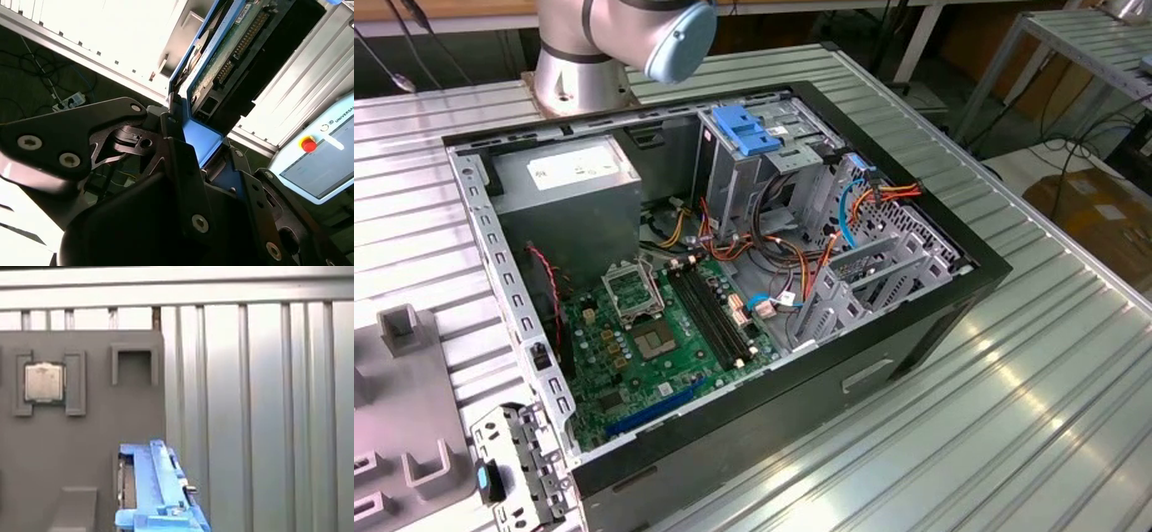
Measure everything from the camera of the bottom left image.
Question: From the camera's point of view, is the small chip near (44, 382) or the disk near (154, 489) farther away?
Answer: small chip

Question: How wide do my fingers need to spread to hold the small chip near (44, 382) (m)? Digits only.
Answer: 0.034

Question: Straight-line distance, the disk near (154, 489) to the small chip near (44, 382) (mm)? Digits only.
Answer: 305

